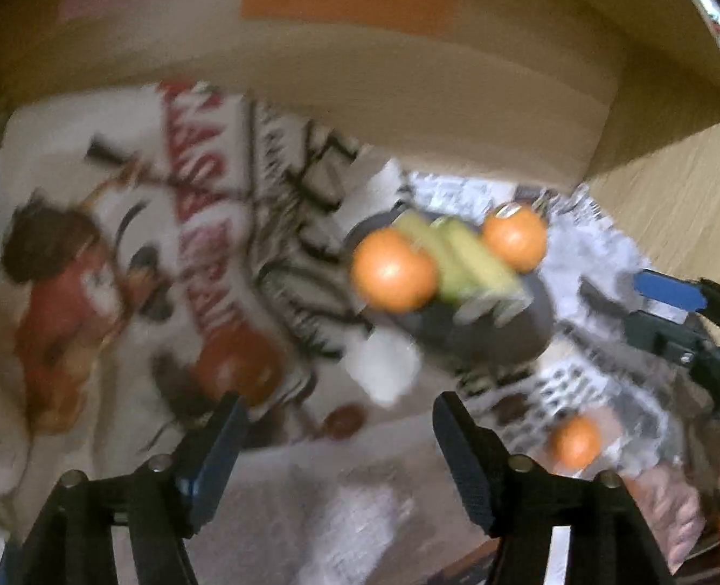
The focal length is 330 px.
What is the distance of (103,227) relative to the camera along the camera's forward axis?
0.168m

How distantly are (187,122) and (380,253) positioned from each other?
0.150 metres

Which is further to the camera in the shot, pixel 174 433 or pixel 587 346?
pixel 587 346

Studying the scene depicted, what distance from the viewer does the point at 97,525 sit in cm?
4.5

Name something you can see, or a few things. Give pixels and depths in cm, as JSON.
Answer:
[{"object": "plate", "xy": [514, 336], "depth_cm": 24.5}]

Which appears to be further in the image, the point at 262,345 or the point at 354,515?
the point at 262,345

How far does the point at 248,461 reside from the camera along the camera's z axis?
15.5 cm

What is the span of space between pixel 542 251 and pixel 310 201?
0.211 m

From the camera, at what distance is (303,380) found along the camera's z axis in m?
0.200

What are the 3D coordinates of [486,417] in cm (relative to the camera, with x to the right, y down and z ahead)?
(8.7, 8.3, 20.0)

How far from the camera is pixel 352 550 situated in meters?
0.126

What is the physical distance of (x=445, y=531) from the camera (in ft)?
0.459

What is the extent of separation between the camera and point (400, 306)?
21.8 cm

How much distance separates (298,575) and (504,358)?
191mm

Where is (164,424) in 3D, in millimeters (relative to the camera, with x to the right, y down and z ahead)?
(-112, 75, 155)

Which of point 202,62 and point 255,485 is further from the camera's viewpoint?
point 202,62

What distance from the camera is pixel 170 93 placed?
0.148 meters

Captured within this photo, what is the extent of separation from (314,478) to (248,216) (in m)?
0.175
